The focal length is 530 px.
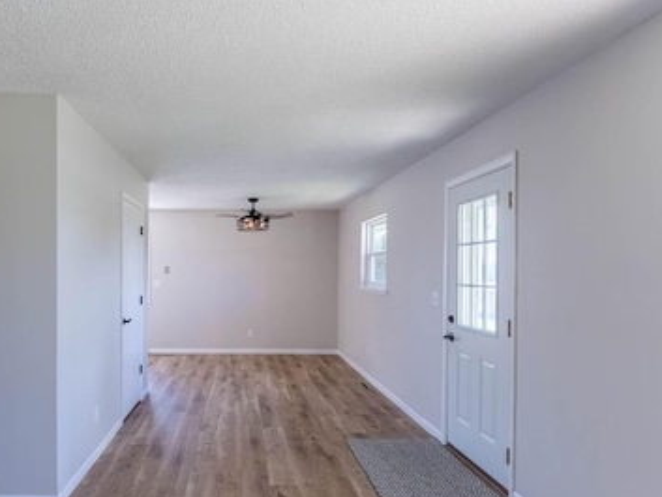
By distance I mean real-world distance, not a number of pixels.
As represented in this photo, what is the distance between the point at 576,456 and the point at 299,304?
20.2 ft

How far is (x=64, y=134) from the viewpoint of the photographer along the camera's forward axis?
297cm

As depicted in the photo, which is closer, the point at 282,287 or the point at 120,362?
the point at 120,362

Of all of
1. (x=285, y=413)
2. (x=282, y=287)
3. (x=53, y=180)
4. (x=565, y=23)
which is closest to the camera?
(x=565, y=23)

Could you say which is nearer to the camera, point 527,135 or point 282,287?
point 527,135

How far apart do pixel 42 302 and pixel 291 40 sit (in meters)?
1.95

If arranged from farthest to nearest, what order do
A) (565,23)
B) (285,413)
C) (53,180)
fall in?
(285,413) → (53,180) → (565,23)

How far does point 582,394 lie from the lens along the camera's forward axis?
267 cm

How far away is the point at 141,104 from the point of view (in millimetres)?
3070

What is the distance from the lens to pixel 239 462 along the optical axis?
3.65 metres

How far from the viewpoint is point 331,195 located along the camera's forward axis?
7152 mm

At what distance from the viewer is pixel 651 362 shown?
228 centimetres

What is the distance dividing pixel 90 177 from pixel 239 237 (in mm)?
4913

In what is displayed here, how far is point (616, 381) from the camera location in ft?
8.07

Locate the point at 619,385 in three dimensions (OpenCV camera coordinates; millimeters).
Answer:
(1190, 586, 2436)

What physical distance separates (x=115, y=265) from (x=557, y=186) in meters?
3.23

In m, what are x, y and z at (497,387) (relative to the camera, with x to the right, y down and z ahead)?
(1.01, 0.88, 3.49)

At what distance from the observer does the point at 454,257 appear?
166 inches

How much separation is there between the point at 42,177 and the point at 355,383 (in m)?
4.67

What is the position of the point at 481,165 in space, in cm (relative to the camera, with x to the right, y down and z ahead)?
(96, -54, 378)

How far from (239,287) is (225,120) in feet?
17.1

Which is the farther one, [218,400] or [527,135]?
[218,400]

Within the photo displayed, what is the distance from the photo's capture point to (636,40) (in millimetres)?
2411
